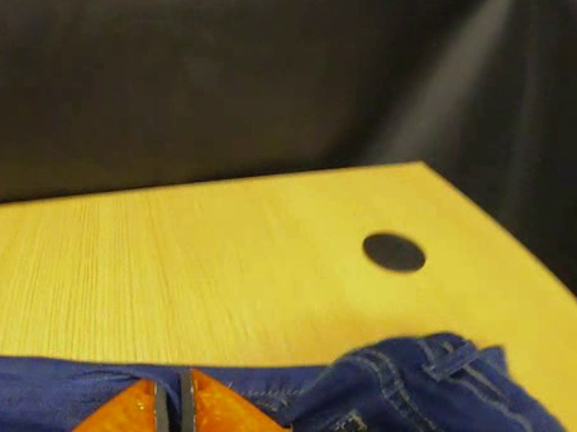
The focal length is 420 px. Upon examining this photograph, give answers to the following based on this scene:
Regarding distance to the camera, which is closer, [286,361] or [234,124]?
[286,361]

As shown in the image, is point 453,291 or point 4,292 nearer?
point 4,292

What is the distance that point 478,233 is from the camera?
384mm

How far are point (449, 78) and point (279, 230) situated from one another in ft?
1.167

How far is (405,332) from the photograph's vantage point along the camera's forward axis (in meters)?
0.268

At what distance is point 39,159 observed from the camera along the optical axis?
31.1cm

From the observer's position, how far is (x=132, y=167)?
360mm

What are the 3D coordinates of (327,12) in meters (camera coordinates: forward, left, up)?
(0.351, -0.050, 0.220)

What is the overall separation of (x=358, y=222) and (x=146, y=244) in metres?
0.193

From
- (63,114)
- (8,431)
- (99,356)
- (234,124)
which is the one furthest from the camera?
(234,124)

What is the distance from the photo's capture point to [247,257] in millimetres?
322

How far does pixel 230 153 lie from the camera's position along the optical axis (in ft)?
1.317

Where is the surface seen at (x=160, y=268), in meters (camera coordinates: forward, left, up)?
(0.298, 0.096, -0.046)

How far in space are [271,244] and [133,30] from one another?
0.759 ft

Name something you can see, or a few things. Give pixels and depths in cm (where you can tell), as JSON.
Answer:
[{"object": "black booth wall", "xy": [148, 62], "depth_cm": 30.5}, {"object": "waist", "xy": [439, 417]}]

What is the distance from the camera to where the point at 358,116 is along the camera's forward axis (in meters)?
0.452

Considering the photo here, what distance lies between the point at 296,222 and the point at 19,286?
0.242 metres

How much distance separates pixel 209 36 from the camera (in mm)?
315
